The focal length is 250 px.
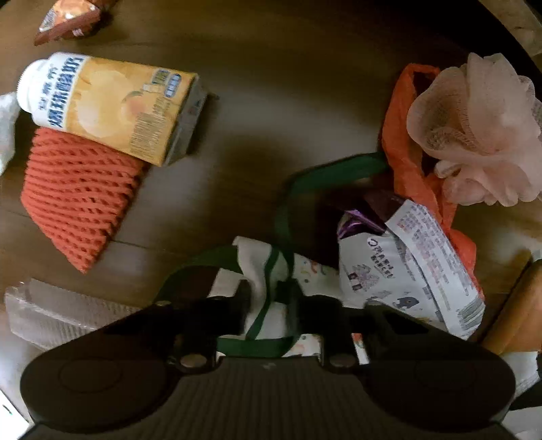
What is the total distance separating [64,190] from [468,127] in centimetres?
26.2

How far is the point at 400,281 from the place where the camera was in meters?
0.11

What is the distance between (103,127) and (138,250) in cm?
9.6

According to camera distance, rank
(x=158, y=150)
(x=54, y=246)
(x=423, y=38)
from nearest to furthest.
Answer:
(x=158, y=150) → (x=423, y=38) → (x=54, y=246)

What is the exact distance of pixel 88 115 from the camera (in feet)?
0.30

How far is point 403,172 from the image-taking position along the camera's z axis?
0.14 meters

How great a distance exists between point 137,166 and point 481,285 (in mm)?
331

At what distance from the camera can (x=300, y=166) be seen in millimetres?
153

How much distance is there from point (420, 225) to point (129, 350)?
0.397 feet

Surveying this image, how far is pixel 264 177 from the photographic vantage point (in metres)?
0.15

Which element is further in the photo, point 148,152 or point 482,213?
point 482,213

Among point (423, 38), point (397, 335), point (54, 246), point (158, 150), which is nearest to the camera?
point (397, 335)

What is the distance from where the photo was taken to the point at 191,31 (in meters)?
0.12

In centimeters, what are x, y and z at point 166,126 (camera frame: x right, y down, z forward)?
(-4.4, -4.2, 10.0)

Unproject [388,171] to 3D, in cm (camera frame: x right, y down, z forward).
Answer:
(8.0, -3.5, 15.5)

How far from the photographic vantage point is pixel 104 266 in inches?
6.60

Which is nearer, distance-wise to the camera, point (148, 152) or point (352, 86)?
point (148, 152)

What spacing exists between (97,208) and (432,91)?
22.8 centimetres

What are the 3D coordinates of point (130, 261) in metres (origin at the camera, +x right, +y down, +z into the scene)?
(-0.101, 0.028, 0.167)

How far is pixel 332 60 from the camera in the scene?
13.3 centimetres

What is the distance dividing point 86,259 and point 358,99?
0.22 metres

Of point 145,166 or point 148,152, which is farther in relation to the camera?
point 145,166

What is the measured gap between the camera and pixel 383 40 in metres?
0.13
